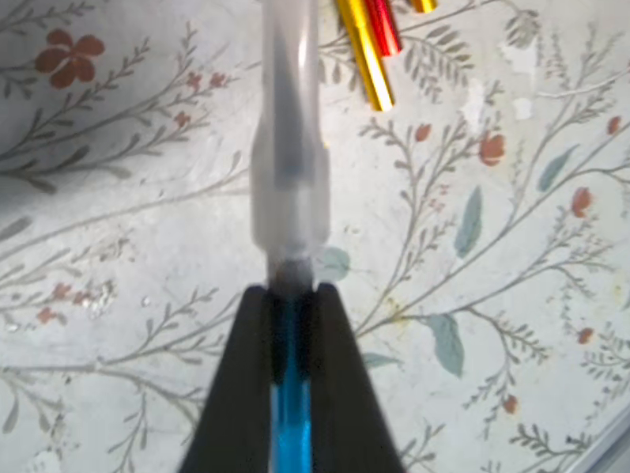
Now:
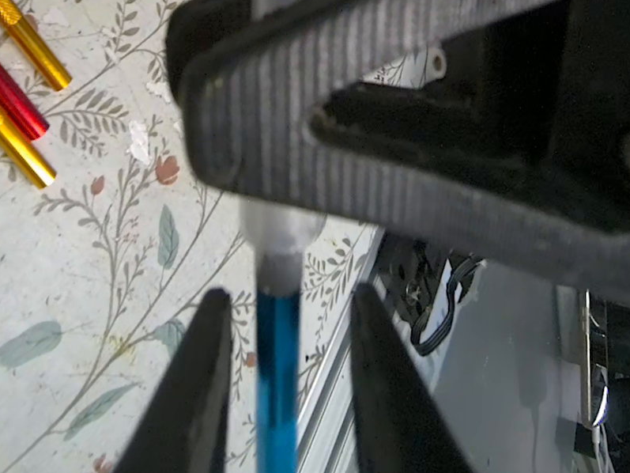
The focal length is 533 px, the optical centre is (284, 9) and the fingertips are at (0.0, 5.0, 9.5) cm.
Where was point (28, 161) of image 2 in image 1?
[373, 78]
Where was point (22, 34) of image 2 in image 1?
out of view
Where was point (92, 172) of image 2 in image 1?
[421, 115]
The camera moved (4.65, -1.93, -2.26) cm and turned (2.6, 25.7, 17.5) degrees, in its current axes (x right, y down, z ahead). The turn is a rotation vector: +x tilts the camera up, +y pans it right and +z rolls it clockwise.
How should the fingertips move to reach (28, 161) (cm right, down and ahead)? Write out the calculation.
In image 1: (373, 78)
Lens distortion: small
With the camera's turn undone = (373, 78) rotated by (-2.6, -25.7, -17.5) degrees = (154, 111)
Parallax in x = 154 - 28 = 126 px
Pixels from centre = 154 - 284 = -130 px
Depth = (focal length * move right - pixels from centre * move ahead) / parallax = (533 * 4.65 - (-130) * (-2.26)) / 126 = (2478.45 - 293.8) / 126 = 2184.65 / 126 = 17.3 cm
Right of the camera ~ -8.3 cm
Down from the camera ~ 4.7 cm
From the fingertips = (right, down, depth) - fingertips = (-8.3, 4.7, 17.3) - (0.0, 5.0, 9.5) = (-8.3, -0.3, 7.8) cm
Between the fingers? no
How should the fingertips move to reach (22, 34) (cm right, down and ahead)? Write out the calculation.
In image 1: out of view, so can't triangulate
Estimated depth ~ 17.6 cm
Right of the camera = (x - centre x) * depth / focal length = (22 - 284) * 17.6 / 533 = -8.7 cm
Down from the camera = (y - centre y) * depth / focal length = (34 - 9) * 17.6 / 533 = 0.8 cm
From the fingertips = (right, down, depth) - fingertips = (-8.7, 0.8, 17.6) - (0.0, 5.0, 9.5) = (-8.7, -4.2, 8.1) cm
Between the fingers? no
